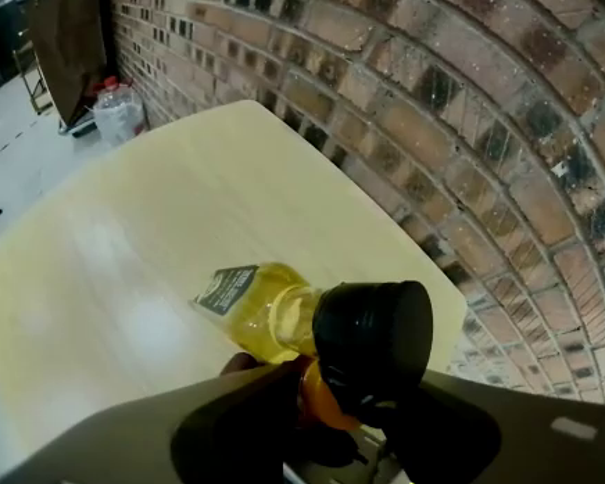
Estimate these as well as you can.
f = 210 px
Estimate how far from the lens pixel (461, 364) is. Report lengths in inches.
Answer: 16.3 inches.
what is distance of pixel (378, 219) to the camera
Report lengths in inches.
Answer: 13.3 inches.
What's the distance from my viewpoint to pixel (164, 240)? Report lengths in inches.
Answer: 9.3 inches.
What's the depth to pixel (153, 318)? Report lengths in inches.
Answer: 7.6 inches.
